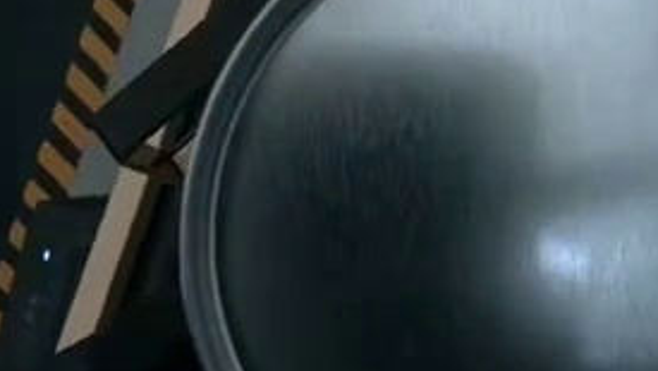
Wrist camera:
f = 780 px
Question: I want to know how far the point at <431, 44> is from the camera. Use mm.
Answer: It's roughly 81 mm from the lens.

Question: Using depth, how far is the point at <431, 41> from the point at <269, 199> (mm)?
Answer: Straight line: 24 mm.

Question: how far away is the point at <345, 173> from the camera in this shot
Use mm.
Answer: About 83 mm from the camera.

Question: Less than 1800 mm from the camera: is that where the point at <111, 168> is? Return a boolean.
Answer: True

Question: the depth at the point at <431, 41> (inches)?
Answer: About 3.2 in from the camera.

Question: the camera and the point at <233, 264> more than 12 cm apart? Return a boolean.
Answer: False

